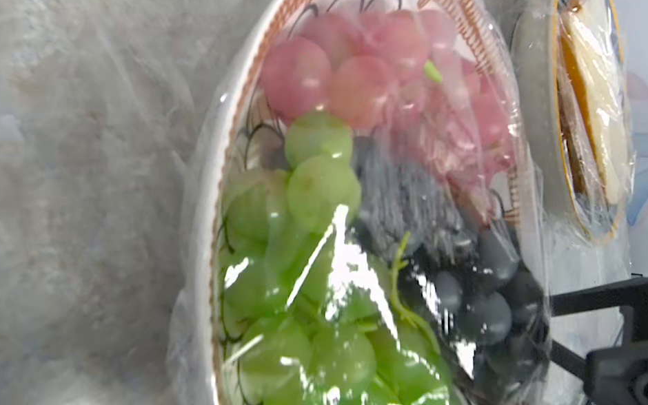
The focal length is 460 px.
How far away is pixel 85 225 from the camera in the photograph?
11.0 centimetres

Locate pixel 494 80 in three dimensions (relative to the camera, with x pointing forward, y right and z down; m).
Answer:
(0.192, 0.066, -0.046)

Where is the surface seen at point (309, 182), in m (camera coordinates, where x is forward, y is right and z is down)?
(0.118, -0.004, -0.005)

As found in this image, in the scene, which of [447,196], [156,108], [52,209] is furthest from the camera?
[447,196]

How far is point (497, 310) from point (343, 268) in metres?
0.072

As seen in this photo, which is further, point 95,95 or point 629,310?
point 629,310

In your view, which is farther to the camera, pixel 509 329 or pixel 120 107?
pixel 509 329

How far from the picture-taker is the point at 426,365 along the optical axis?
0.457 feet

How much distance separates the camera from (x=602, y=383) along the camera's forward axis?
6.97 inches

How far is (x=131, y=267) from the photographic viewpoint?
0.393 ft

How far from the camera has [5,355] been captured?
0.097 meters

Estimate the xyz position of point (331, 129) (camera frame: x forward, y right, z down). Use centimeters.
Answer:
(12.6, 0.1, -1.9)

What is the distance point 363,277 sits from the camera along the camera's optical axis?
12.7 cm

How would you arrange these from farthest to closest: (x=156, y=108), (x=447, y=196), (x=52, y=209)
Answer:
(x=447, y=196)
(x=156, y=108)
(x=52, y=209)

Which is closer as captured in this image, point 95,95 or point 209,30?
point 95,95

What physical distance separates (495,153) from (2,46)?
16.7 cm

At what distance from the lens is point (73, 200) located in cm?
10.7

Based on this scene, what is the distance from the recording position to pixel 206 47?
138mm

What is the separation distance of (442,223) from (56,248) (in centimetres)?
11.3

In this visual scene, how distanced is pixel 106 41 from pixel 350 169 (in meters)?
0.072

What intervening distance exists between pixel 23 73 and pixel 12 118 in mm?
10

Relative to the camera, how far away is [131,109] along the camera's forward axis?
4.67 inches

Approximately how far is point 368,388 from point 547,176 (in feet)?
0.778
